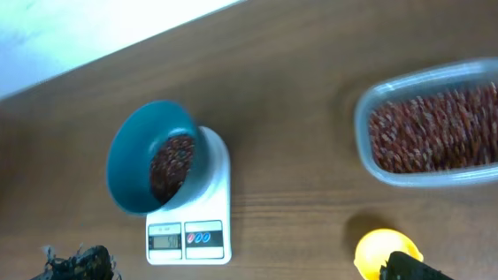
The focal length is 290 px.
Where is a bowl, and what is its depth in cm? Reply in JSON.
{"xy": [470, 73], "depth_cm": 29.4}
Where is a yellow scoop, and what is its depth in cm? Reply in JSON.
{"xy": [383, 241], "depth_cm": 31.4}
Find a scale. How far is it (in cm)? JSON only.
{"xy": [187, 229], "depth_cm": 44.4}
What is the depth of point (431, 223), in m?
0.329
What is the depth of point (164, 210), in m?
0.387
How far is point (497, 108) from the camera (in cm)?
29.4
